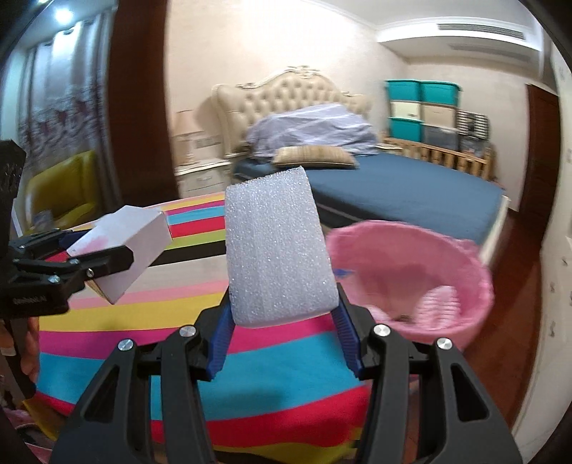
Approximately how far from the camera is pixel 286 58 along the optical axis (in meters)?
1.870

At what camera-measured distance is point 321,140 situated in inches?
68.63

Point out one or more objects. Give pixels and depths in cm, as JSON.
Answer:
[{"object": "box", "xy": [142, 244], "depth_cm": 15.3}, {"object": "blue cover", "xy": [411, 193], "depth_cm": 92.4}, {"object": "table", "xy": [143, 321], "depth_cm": 20.6}, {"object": "nightstand", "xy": [200, 175], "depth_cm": 163.7}, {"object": "bin", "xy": [464, 250], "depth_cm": 24.4}]

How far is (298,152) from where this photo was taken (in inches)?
53.98

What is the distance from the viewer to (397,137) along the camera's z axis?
9.380 feet

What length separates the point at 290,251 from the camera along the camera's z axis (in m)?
0.111

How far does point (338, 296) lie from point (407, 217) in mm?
731

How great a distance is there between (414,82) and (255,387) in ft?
11.820

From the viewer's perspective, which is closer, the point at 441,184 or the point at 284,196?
the point at 284,196

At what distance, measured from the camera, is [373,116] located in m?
2.749

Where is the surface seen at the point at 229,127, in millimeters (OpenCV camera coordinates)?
(-520, -1006, 1846)

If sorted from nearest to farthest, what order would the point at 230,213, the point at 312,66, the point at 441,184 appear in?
the point at 230,213, the point at 441,184, the point at 312,66

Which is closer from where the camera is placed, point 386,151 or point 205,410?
point 205,410

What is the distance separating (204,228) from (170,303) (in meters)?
0.203

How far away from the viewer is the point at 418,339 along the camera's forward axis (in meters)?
0.148

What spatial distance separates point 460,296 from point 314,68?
9.066 ft

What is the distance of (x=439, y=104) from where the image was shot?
79.88 inches

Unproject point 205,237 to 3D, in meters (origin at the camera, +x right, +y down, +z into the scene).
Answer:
(-0.142, 0.005, 0.378)
